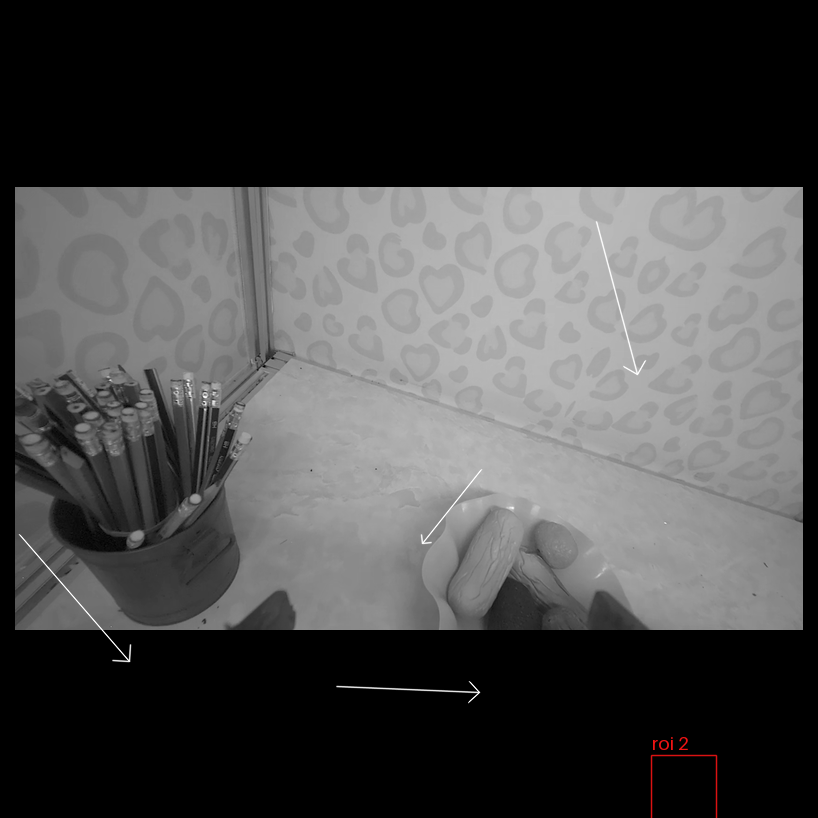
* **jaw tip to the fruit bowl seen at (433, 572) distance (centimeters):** 24
